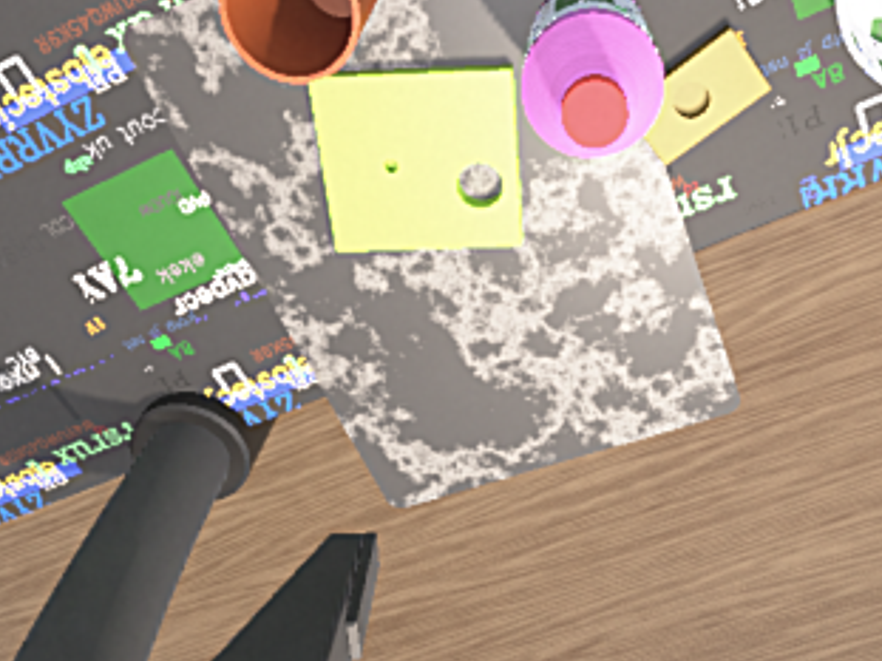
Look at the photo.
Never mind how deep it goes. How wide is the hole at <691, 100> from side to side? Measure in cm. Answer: 2 centimetres
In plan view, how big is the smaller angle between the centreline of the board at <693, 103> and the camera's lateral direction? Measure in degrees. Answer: 42 degrees
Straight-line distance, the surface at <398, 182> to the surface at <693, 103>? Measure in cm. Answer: 19 centimetres
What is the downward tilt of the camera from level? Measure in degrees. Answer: 61 degrees
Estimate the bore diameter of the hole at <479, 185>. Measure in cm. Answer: 3 centimetres
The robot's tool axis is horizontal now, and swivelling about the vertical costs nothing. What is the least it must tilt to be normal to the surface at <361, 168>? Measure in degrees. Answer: 90 degrees
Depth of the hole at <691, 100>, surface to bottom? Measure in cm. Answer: 1 centimetre
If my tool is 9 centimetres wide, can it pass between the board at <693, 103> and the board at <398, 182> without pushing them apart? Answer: Nope
